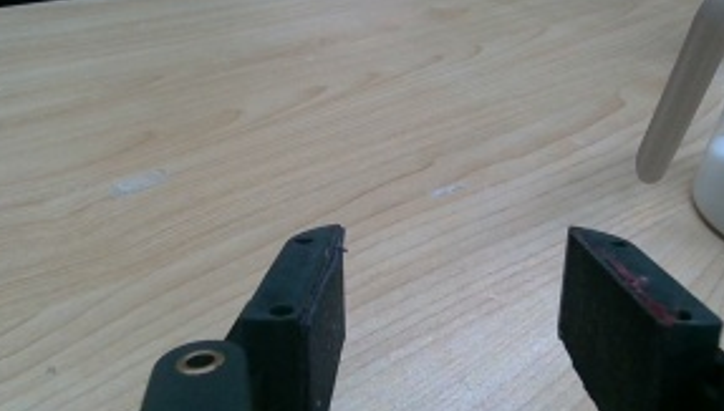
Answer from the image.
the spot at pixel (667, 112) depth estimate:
18 cm.
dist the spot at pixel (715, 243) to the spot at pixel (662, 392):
16 cm.
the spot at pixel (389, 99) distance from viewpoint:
29 cm.
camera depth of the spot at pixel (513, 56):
34 cm.
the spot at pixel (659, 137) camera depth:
18 cm.
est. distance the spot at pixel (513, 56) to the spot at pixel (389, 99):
10 cm.
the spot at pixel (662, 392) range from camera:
7 cm.
